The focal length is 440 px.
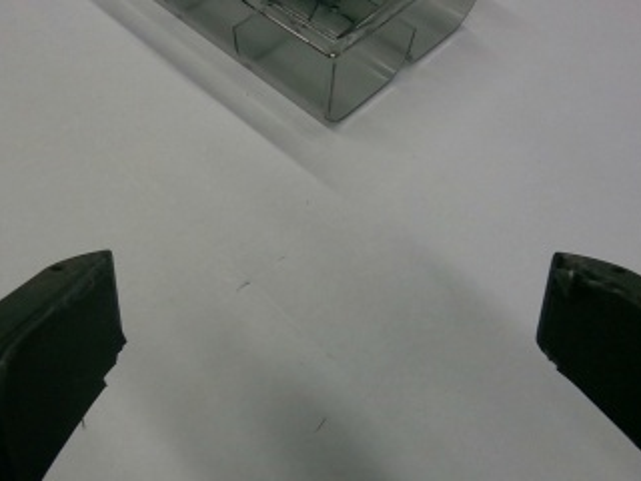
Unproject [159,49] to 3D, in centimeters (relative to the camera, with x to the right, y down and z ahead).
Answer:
(-8.8, -10.4, 23.0)

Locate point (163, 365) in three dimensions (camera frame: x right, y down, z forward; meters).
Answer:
(-0.057, 0.046, 0.155)

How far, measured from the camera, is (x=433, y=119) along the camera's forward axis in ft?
0.71

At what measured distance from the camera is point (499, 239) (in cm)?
18.9

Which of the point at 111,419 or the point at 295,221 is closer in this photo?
the point at 111,419

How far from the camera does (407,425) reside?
0.15m

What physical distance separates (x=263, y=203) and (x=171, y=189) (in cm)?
4.2

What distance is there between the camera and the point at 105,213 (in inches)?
7.16

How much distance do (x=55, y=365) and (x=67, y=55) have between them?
22.0 centimetres

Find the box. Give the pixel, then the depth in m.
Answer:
(339, 51), 0.168 m

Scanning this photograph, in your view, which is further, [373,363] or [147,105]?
[147,105]

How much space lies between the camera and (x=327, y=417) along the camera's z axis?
0.15m

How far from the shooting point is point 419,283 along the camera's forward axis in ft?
0.58

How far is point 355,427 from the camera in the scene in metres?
0.15

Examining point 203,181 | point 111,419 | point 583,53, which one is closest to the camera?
point 111,419

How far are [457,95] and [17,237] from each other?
0.710 feet

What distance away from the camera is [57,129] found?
20.1 centimetres

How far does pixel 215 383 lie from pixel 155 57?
6.85 inches
